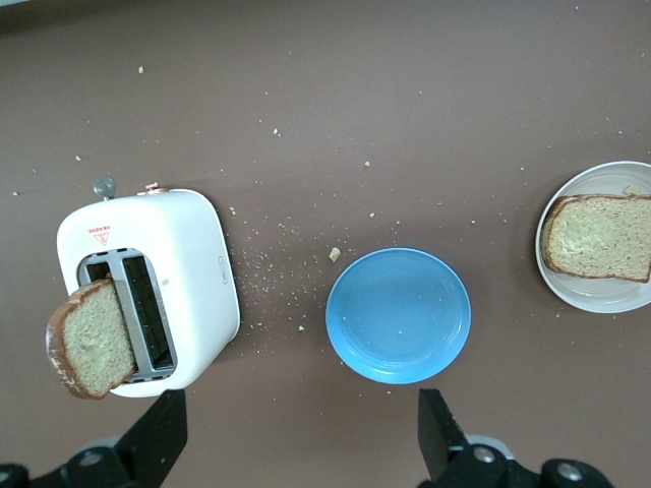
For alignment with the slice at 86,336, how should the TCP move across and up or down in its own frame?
left: 22.7 centimeters; down: 4.2 centimeters
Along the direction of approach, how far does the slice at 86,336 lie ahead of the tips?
21.5 centimeters
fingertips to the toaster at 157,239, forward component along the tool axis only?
24.5 centimeters
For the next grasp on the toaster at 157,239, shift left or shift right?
left
